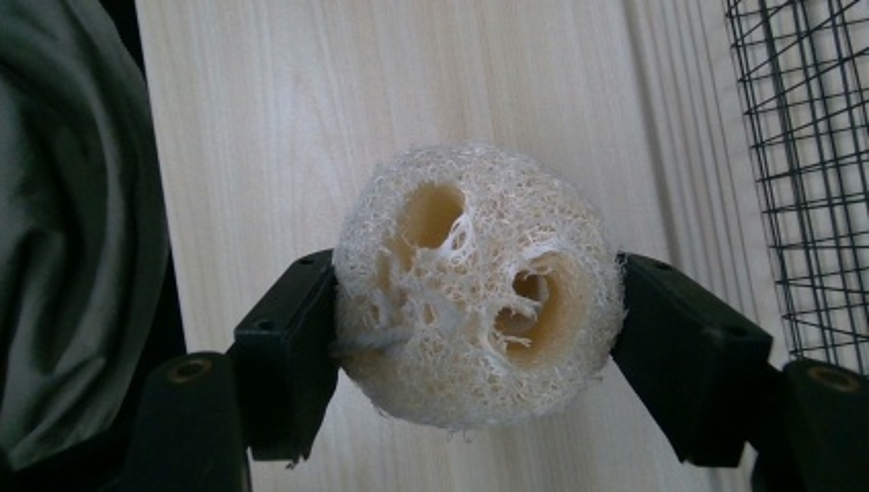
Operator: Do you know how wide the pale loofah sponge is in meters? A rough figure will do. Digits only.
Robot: 0.06
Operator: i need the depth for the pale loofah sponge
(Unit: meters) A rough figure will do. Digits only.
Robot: 0.08
